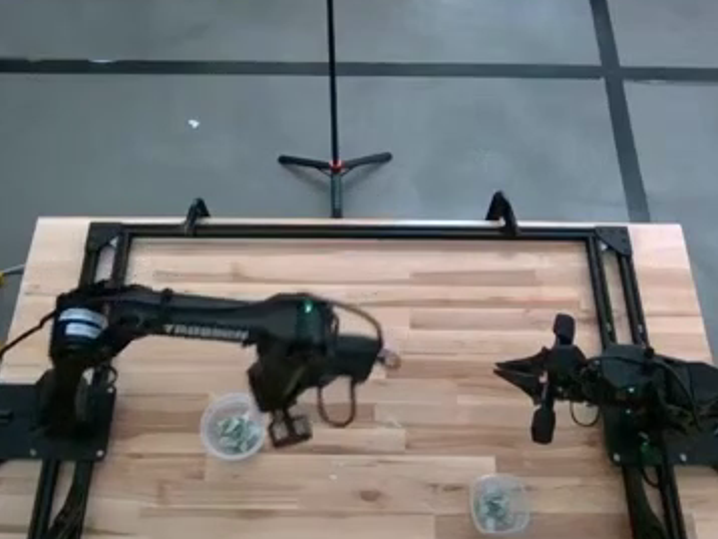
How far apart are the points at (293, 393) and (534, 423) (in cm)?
33.6
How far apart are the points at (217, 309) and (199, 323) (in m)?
0.026
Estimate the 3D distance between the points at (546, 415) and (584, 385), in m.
0.067
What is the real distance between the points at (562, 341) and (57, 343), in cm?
68.2
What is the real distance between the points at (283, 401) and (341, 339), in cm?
14.0
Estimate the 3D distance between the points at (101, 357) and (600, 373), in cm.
65.2
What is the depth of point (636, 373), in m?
0.801
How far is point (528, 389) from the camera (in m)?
0.952
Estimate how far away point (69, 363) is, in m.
0.711
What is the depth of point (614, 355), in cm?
81.9
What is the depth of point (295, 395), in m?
0.882
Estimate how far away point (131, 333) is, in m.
0.687
